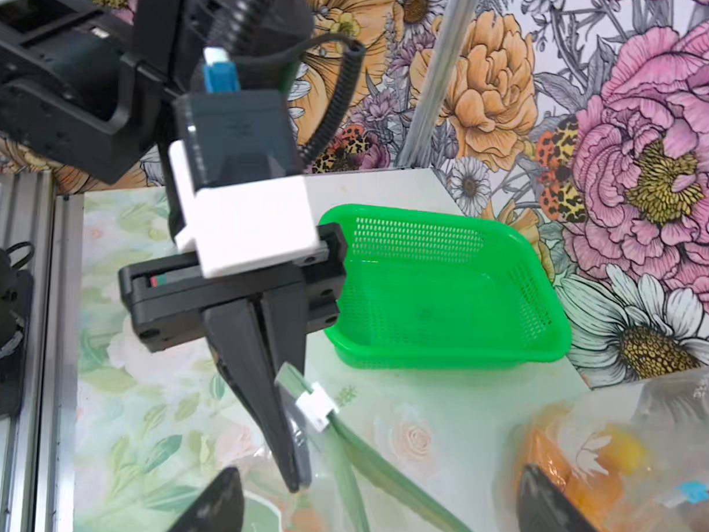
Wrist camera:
[request] i need the depth for point (408,6)
Report lengths in centimeters. Return JSON.
[reply] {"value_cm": 69.3}
[request] Verify: point (683,408) has smaller depth from the camera than point (15,109). Return JSON.
[reply] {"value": false}
[request] Looking at this photo, what's the depth of point (426,180)? Report lengths in centimeters. Return JSON.
[reply] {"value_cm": 86.8}
[request] Give me the depth of point (476,445). Report lengths in centimeters. Return JSON.
[reply] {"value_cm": 52.3}
[request] Which of the two, point (279,357) or point (666,117), is further from the camera? Return JSON.
[reply] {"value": "point (666,117)"}
